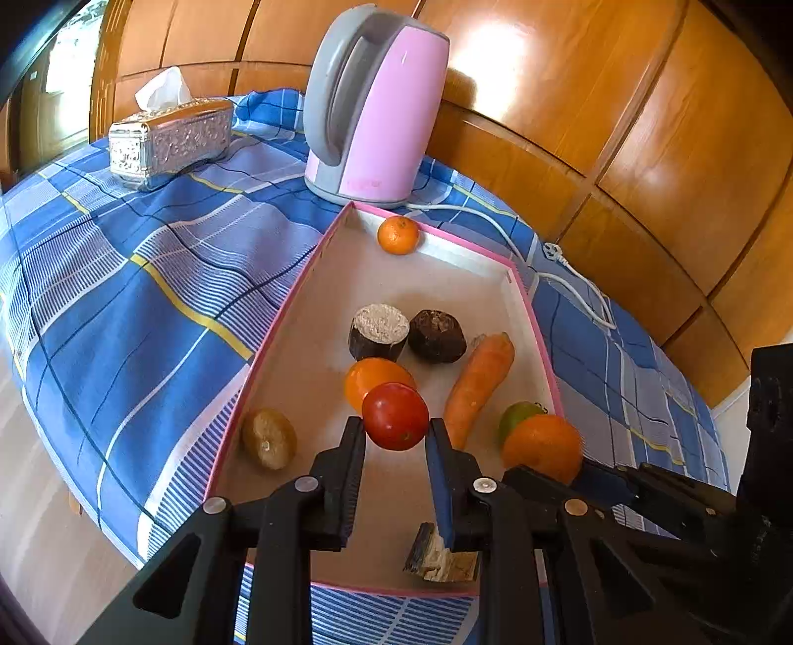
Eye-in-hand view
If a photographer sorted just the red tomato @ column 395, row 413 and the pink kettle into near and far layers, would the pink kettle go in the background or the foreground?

the background

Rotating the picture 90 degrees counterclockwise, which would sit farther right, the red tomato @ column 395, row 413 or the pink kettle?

the red tomato

